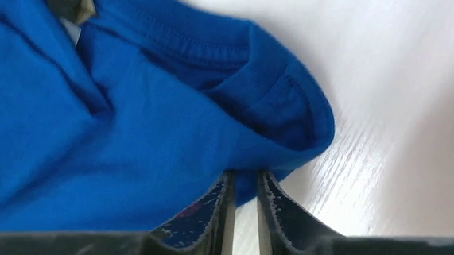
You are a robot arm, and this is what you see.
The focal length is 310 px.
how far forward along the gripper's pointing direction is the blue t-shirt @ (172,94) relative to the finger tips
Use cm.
2.0 centimeters
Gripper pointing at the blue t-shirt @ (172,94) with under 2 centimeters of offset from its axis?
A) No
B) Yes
A
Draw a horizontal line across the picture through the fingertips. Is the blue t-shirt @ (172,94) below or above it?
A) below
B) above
B
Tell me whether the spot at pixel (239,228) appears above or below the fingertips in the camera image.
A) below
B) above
A
